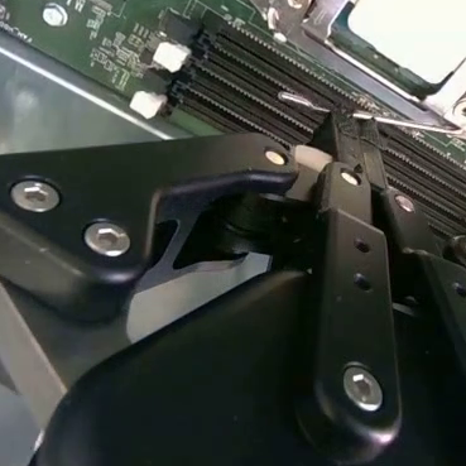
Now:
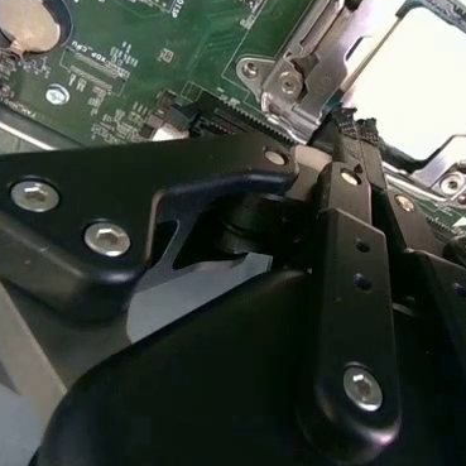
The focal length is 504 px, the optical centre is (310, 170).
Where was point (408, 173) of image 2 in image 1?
[420, 100]
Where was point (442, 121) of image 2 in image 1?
[456, 42]
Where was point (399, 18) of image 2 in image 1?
out of view
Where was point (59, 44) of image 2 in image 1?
out of view
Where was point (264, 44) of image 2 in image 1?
out of view
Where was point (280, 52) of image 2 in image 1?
out of view
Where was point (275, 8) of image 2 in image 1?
out of view
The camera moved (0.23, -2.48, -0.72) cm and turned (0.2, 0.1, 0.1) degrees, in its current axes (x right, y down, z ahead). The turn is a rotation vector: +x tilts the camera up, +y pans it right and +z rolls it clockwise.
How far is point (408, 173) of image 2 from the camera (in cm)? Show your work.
In image 1: (420, 100)
Lens distortion: small
Corrected for the turn = (420, 100) rotated by (-0.2, -0.1, -0.1) degrees = (419, 102)
Shift in y = 102 - 173 = -71 px
Pixels from centre = 102 - 170 = -68 px
Depth = (focal length * move down - pixels from centre * move ahead) / shift = (504 * (-2.48) - (-68) * (-0.72)) / (-71) = (-1249.92 - 48.96) / (-71) = -1298.88 / (-71) = 18.3 cm
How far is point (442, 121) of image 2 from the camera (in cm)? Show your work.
In image 1: (456, 42)
Lens distortion: small
Corrected for the turn = (456, 42) rotated by (-0.2, -0.1, -0.1) degrees = (455, 44)
Shift in y = 44 - 121 = -77 px
Pixels from centre = 44 - 170 = -126 px
Depth = (focal length * move down - pixels from centre * move ahead) / shift = (504 * (-2.48) - (-126) * (-0.72)) / (-77) = (-1249.92 - 90.72) / (-77) = -1340.64 / (-77) = 17.4 cm
